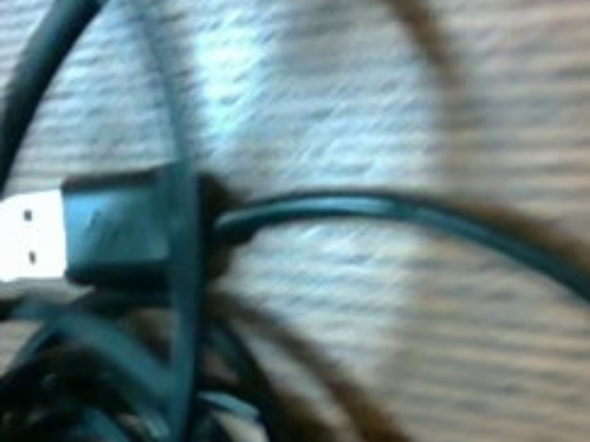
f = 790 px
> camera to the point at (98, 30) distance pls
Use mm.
The point at (98, 30) sits about 113mm away.
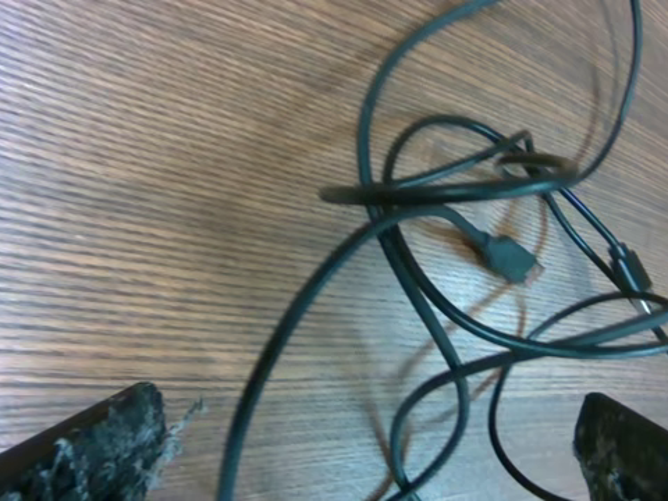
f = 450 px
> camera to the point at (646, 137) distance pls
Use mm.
The point at (646, 137) sits about 235mm away.
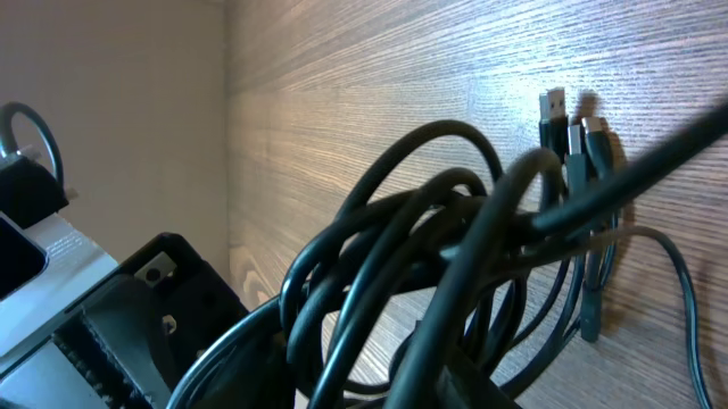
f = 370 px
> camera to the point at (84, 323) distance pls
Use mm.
The point at (84, 323) sits about 125mm away.
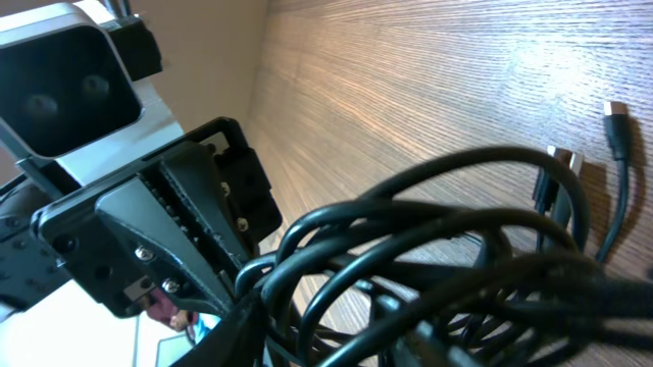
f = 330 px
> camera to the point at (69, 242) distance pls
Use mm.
The point at (69, 242) sits about 133mm away.
